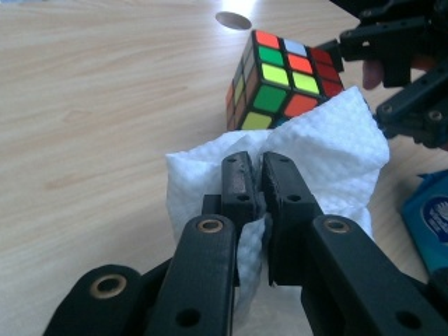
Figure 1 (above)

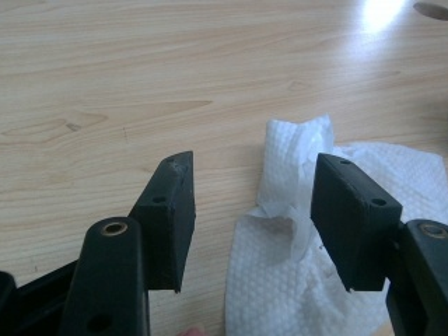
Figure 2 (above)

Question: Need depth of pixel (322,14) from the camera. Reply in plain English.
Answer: Along the camera's viewing axis, pixel (322,14) is 330mm out.

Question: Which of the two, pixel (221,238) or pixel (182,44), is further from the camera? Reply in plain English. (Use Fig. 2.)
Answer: Between pixel (221,238) and pixel (182,44), the object deeper in the scene is pixel (182,44).

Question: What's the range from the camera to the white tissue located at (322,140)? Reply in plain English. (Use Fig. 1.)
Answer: The white tissue located at (322,140) appears at a camera distance of 100mm.

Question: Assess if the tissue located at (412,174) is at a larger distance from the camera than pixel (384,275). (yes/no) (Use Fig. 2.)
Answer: Yes

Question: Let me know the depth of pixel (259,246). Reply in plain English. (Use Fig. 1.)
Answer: Along the camera's viewing axis, pixel (259,246) is 82mm out.

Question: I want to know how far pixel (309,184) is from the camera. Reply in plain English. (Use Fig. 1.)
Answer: The scene depth at pixel (309,184) is 109mm.

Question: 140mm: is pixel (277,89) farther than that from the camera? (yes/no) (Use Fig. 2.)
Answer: Yes

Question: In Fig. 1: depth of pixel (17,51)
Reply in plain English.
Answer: The depth of pixel (17,51) is 271mm.

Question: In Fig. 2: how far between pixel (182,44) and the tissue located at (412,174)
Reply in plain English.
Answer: Pixel (182,44) and the tissue located at (412,174) are 207mm apart.

